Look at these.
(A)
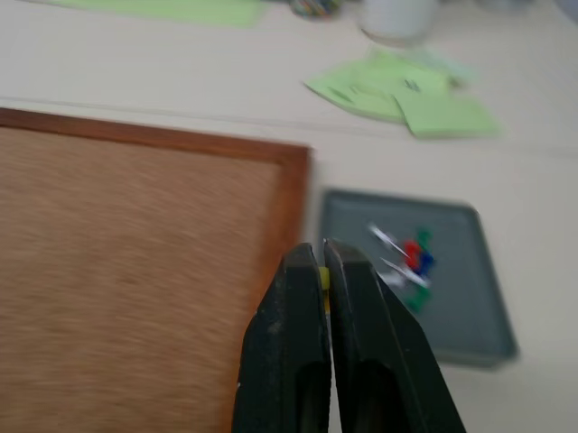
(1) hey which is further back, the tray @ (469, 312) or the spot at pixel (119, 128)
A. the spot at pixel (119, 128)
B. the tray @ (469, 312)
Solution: A. the spot at pixel (119, 128)
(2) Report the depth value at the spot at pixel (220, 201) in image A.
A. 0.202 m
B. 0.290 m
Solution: A. 0.202 m
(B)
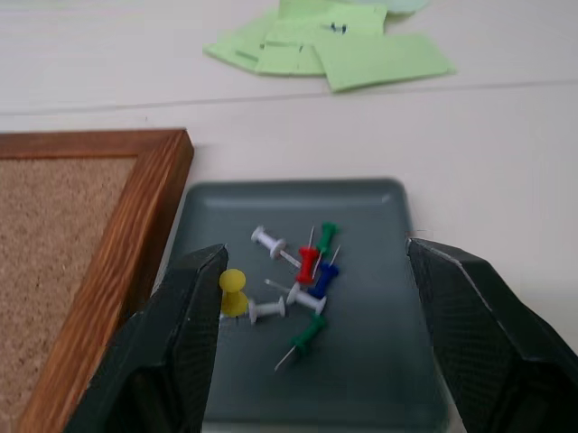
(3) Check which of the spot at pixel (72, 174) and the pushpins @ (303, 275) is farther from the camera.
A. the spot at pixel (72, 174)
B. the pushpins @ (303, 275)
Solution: A. the spot at pixel (72, 174)
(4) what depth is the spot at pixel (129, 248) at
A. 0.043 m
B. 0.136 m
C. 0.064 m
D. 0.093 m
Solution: B. 0.136 m
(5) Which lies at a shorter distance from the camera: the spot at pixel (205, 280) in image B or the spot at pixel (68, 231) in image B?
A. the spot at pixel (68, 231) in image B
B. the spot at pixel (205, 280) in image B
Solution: B. the spot at pixel (205, 280) in image B
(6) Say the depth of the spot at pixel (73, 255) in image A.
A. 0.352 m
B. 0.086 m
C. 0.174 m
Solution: C. 0.174 m
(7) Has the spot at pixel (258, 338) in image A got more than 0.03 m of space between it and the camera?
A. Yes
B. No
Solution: A. Yes
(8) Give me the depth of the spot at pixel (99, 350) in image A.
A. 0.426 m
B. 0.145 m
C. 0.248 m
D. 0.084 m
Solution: B. 0.145 m
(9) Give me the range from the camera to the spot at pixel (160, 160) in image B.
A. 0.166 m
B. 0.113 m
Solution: A. 0.166 m
